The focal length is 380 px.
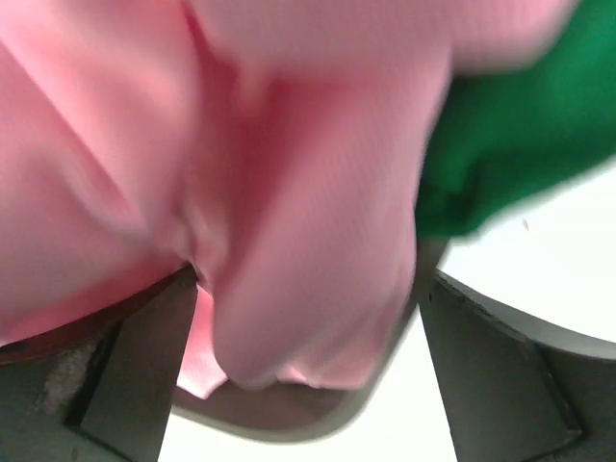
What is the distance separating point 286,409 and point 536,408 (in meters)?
0.117

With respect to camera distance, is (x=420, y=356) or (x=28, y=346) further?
(x=420, y=356)

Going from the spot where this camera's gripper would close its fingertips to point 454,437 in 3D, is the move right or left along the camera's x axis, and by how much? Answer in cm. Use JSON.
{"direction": "right", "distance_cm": 4.6}

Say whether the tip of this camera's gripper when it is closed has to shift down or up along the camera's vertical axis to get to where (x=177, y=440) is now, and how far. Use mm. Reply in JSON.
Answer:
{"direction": "down", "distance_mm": 152}

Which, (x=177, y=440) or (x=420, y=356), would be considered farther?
(x=177, y=440)

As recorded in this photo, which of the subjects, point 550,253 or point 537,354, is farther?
point 550,253

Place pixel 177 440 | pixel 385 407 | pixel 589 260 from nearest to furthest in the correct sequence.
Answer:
pixel 589 260 → pixel 385 407 → pixel 177 440

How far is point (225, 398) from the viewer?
0.174 meters

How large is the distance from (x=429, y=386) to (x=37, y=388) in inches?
7.56

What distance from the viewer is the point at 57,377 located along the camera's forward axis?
0.068 m

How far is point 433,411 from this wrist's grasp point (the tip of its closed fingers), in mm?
128

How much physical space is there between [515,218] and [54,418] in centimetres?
16.8

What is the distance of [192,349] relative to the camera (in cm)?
14.2

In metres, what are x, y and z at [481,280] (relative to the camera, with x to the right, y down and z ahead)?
(0.080, 0.022, 0.175)

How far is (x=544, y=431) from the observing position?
0.072 meters

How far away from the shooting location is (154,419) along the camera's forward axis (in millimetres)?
108

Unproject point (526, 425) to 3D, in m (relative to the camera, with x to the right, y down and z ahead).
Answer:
(0.044, 0.040, 0.077)

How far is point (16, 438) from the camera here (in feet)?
0.204

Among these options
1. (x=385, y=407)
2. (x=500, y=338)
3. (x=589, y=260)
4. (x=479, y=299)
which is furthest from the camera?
(x=385, y=407)

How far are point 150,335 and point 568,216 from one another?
162 mm

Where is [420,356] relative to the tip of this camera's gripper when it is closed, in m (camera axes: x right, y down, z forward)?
(0.061, 0.048, 0.053)

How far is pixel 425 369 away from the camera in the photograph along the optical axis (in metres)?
0.204

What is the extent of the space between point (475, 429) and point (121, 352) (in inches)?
3.70

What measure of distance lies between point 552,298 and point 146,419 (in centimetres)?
16.9

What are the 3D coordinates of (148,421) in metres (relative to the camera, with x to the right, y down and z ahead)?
(-0.046, 0.053, 0.105)

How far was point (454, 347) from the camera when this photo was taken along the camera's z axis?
114 millimetres

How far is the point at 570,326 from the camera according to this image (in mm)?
170
